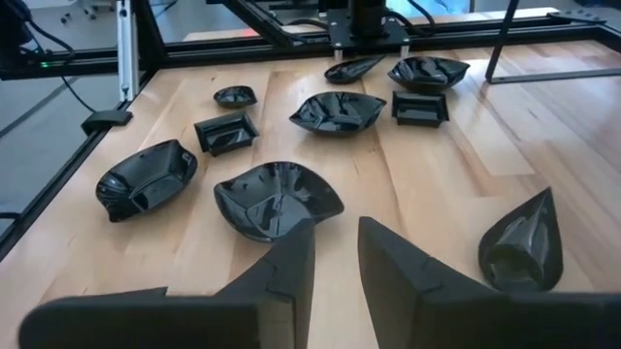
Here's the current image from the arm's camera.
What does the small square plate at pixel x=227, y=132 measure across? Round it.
about 6 centimetres
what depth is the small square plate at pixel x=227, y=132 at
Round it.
about 36 centimetres
